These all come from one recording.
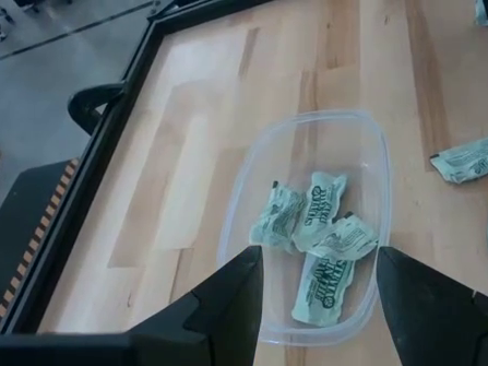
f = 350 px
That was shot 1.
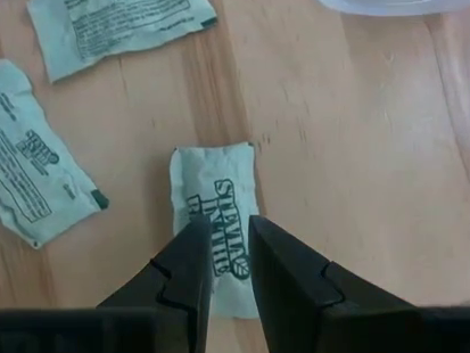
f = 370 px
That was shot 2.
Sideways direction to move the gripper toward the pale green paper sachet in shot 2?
Left
